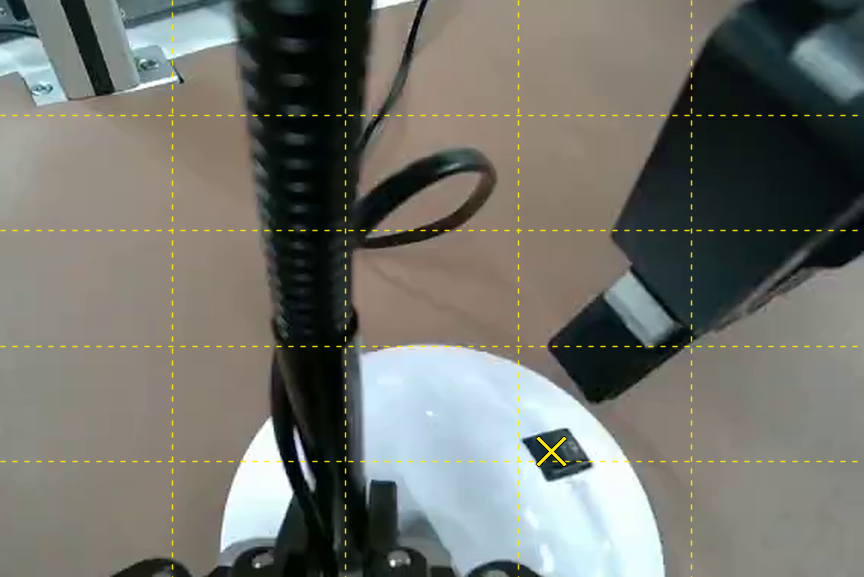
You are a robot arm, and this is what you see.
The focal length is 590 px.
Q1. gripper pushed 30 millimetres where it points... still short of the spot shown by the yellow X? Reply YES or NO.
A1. YES

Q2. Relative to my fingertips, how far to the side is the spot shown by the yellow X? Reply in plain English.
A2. 66 millimetres right or so.

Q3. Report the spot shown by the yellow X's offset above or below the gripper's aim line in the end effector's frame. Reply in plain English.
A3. Looks like 2 millimetres up.

